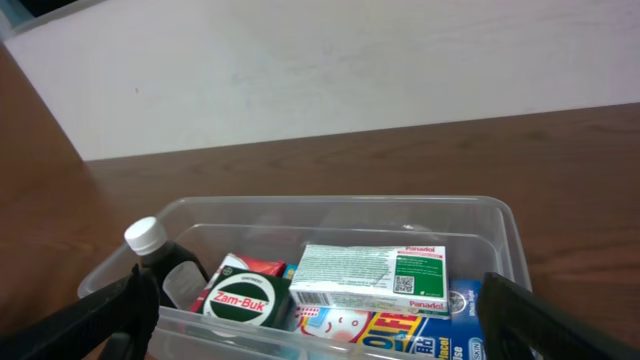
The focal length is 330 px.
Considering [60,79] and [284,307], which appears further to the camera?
[60,79]

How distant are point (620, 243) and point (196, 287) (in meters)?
0.385

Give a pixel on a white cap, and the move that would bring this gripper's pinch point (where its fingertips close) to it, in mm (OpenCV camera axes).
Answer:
[143, 235], offset (-145, 13, 175)

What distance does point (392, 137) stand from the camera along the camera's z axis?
1.881 feet

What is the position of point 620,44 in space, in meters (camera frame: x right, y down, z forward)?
(0.407, -0.180, 0.432)

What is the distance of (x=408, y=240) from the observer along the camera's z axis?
26.1 centimetres

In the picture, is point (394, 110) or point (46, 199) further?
point (46, 199)

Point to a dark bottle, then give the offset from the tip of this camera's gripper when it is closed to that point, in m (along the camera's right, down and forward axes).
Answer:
[158,253], offset (-0.138, 0.030, 0.186)

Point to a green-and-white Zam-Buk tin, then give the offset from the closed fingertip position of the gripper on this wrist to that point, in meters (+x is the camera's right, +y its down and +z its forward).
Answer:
(243, 298), offset (-0.057, 0.058, 0.157)

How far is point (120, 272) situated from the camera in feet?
0.914

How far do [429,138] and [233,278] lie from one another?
39.8 cm

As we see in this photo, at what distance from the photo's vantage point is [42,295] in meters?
0.424

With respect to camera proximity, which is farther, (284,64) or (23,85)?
(23,85)

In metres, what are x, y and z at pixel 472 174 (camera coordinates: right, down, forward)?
(0.202, -0.005, 0.421)

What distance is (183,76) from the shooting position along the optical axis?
2.288ft

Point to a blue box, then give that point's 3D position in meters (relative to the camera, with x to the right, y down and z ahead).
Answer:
[430,335], at (0.077, 0.106, 0.218)

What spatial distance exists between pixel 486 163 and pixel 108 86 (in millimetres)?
845

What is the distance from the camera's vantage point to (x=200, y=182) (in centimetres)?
60.8

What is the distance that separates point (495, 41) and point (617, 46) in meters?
0.149

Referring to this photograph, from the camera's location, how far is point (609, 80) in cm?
45.7

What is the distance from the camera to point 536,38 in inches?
18.02

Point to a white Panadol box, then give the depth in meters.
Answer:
(370, 275), 0.244 meters
